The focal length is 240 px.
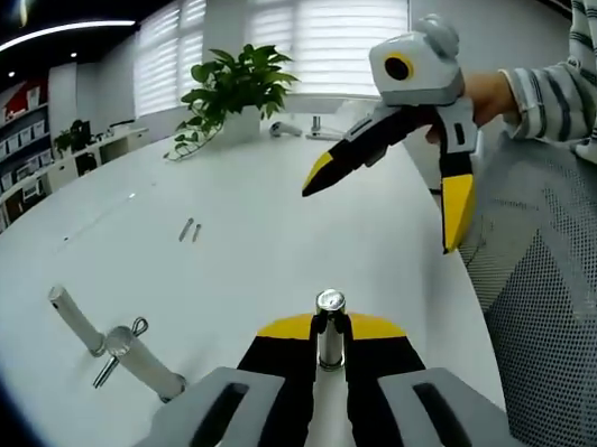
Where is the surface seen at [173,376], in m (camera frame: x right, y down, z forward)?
(-0.081, 0.096, 0.111)

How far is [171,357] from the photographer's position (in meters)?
0.14

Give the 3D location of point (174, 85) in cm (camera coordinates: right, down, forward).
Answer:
(-177.9, -184.0, 256.2)

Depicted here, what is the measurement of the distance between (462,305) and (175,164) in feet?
2.30

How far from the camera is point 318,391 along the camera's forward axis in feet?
0.40

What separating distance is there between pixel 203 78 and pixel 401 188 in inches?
29.62

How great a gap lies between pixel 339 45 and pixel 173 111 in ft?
7.69

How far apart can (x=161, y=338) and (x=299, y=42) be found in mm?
2594

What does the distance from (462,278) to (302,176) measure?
0.34 meters

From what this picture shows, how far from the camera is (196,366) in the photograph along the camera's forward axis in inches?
5.34

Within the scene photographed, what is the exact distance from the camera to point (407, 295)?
0.612 ft

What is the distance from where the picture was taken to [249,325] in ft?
0.56

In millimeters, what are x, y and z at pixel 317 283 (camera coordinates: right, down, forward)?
(16, 54, 209)

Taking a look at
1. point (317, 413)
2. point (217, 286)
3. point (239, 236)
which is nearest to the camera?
point (317, 413)

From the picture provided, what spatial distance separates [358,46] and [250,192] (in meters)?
2.22

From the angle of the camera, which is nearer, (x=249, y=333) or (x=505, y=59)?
(x=249, y=333)

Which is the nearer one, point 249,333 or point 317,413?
point 317,413

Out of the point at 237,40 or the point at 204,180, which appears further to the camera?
the point at 237,40

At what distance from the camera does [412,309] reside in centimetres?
17.2

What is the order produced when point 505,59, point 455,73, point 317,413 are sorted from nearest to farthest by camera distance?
point 317,413
point 455,73
point 505,59

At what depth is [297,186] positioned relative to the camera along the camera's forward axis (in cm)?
41.0

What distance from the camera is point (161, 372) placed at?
10.0 cm

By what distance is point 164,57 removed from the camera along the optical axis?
7.851ft
